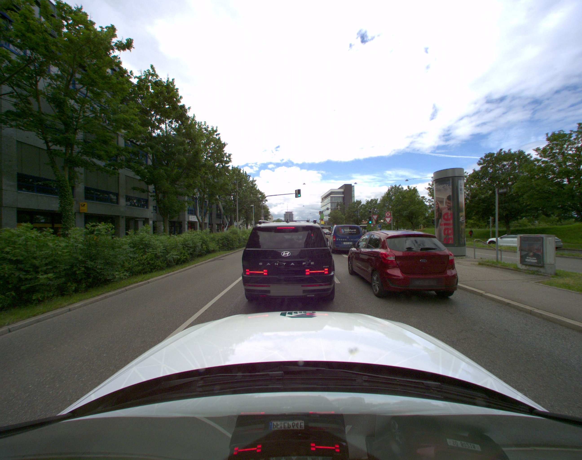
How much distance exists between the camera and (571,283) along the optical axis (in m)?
5.37

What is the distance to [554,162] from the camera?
20.7 metres

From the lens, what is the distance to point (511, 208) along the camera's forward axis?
29.1 meters

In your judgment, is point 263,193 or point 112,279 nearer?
point 112,279

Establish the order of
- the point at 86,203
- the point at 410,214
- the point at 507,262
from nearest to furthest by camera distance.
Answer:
the point at 507,262, the point at 86,203, the point at 410,214

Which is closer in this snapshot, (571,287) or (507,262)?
(571,287)

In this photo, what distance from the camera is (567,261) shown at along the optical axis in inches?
554

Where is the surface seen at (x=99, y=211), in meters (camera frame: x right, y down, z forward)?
(-15.28, -1.30, 17.02)

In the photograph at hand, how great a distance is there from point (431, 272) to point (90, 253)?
8567 mm

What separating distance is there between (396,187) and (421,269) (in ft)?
208

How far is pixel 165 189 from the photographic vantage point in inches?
680

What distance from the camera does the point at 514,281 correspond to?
18.6 ft

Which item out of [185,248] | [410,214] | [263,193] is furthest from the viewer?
[263,193]

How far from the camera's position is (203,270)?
9.22 m

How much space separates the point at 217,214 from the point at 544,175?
150 ft

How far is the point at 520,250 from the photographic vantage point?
7136 millimetres

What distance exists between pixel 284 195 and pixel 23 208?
20787mm

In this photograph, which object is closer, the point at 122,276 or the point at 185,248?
the point at 122,276

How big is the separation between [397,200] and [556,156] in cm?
2210

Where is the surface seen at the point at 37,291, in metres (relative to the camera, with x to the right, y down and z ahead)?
(-5.57, 1.35, 4.71)

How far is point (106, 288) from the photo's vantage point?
6.05 metres

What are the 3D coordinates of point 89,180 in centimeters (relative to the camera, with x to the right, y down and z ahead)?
(-1547, -358, 1639)

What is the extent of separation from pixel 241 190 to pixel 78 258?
36976 mm
